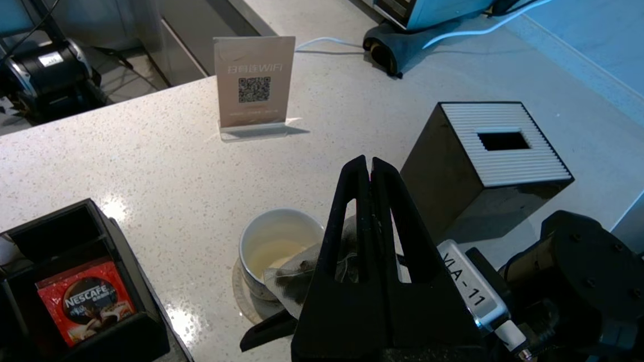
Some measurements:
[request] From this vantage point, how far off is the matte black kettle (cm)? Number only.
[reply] No matte black kettle in this image
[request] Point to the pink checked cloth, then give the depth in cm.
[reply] Not in this picture
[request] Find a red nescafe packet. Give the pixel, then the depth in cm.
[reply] (83, 307), 34 centimetres
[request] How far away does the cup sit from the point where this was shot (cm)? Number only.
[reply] 42
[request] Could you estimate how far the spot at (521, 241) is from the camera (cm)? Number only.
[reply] 54
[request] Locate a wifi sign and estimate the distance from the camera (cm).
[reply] (253, 84), 51 centimetres
